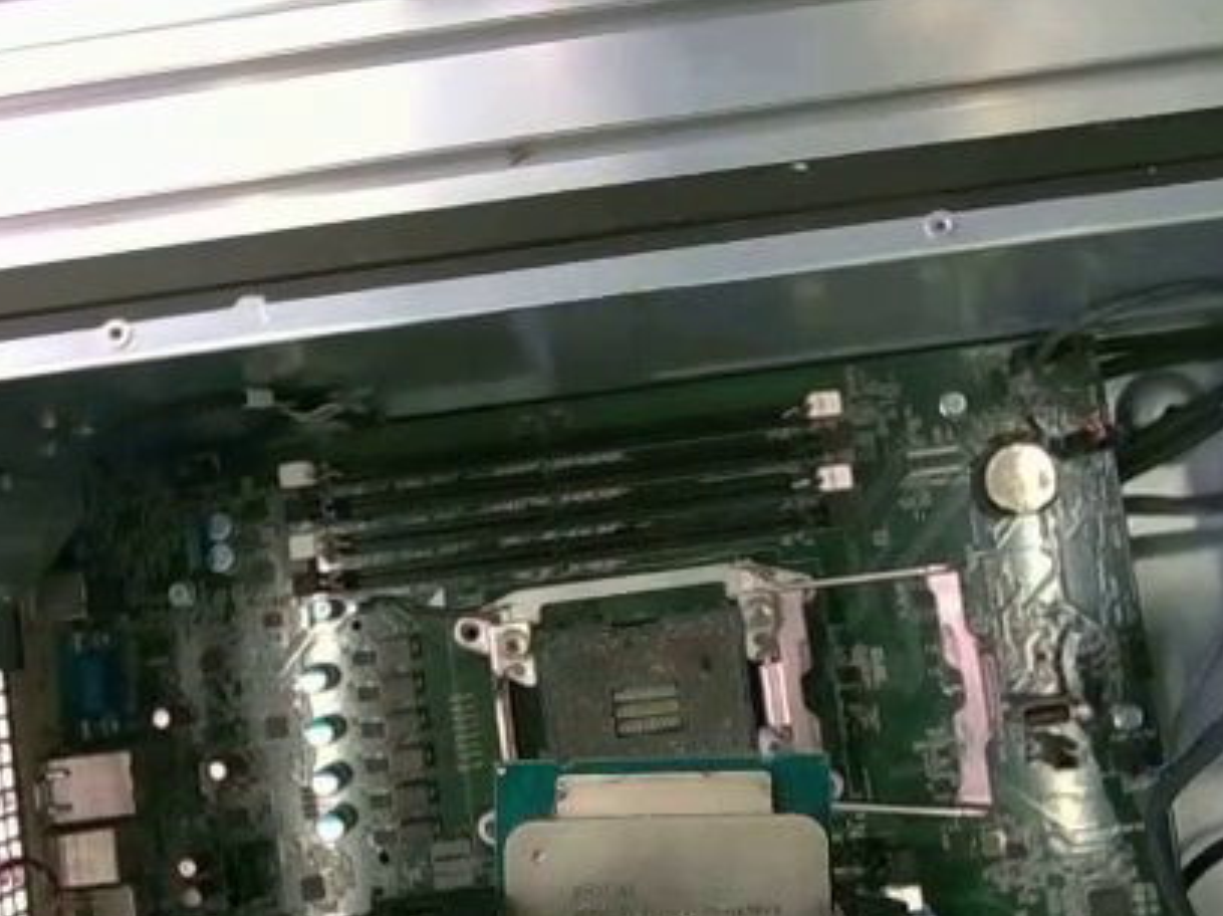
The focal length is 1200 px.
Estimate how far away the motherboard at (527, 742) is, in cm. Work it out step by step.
Actual size ≈ 30.2 cm
Endpoints: (48, 772), (1152, 705)
Size in pixels = √((1152 - 48)² + (772 - 705)²) = 1106 px
Depth = focal length · actual size / size in pixels = 1200 · 30.2 / 1106 = 32.8 cm
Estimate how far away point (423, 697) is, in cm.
33.9
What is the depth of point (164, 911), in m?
0.331
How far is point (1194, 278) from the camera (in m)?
0.298
